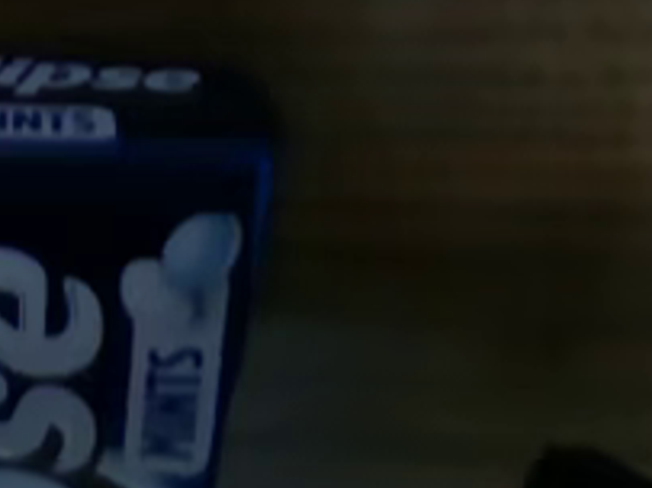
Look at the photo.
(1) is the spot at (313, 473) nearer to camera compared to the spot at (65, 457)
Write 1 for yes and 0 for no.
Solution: 0
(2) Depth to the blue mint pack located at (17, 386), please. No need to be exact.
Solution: 0.08 metres
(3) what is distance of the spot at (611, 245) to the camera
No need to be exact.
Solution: 0.11 metres
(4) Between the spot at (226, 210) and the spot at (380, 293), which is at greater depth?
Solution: the spot at (380, 293)
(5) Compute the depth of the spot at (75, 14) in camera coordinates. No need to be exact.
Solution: 0.09 metres
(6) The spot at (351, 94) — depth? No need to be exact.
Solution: 0.10 metres
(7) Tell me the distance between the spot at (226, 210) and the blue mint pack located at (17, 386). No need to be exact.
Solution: 0.02 metres
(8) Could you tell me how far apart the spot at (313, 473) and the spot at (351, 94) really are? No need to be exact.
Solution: 0.04 metres
